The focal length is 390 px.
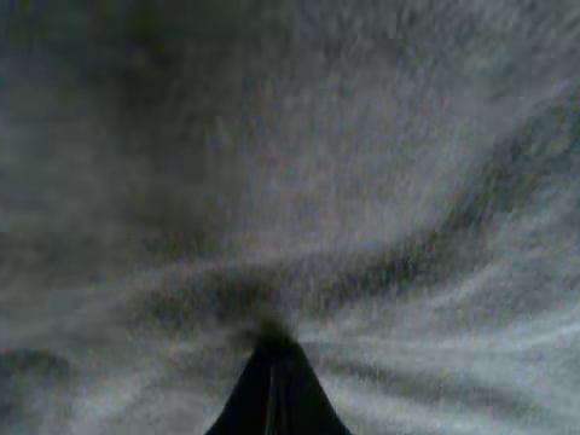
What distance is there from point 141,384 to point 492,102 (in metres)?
0.10

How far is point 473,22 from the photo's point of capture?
0.07 metres

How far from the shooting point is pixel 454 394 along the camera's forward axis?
0.12 meters

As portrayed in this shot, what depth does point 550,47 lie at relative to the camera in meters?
0.08

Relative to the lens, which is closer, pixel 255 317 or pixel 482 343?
pixel 255 317

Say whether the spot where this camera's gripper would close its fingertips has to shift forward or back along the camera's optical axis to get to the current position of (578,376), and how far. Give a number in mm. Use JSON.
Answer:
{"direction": "forward", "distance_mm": 40}

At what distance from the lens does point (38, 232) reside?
0.07m

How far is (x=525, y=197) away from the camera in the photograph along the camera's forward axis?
0.09 meters

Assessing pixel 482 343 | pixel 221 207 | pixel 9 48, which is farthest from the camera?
pixel 482 343

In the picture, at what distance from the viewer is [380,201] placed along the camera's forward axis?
0.09 m

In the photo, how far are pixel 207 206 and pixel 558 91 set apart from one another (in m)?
0.08

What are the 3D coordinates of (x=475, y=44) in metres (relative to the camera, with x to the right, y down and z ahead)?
(0.035, -0.033, 0.074)

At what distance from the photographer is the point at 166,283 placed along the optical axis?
0.08 metres

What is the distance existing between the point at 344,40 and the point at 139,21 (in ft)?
0.11

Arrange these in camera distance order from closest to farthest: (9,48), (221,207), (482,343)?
1. (9,48)
2. (221,207)
3. (482,343)

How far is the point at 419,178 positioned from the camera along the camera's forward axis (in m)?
0.09

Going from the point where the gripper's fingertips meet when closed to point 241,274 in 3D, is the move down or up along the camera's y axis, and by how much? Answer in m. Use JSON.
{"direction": "up", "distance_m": 0.021}

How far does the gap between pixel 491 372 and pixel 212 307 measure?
0.09 m

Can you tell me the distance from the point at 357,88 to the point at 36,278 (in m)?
0.07

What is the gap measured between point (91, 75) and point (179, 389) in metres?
0.08

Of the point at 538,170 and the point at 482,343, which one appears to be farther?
the point at 482,343

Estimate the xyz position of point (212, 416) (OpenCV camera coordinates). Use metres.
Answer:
(-0.021, 0.054, 0.105)

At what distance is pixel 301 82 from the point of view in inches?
2.78

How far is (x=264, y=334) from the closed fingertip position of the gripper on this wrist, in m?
0.006

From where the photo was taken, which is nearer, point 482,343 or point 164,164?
point 164,164

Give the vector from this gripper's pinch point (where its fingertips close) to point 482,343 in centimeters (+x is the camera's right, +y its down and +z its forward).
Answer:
(5.9, 0.3, 1.9)

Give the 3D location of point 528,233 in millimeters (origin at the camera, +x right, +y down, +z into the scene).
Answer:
(59, 4, 98)
